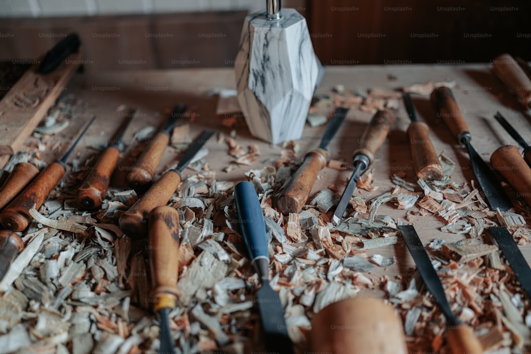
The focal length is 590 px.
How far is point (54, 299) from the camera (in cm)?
64.1
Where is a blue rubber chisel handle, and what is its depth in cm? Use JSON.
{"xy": [251, 221], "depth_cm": 68.5}
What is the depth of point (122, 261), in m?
0.677
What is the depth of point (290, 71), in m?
0.807
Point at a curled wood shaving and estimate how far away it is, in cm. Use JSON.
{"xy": [64, 223], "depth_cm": 72.5}
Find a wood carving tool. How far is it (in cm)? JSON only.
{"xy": [465, 139], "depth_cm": 83.6}
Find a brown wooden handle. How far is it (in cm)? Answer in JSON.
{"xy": [164, 256], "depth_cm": 63.9}
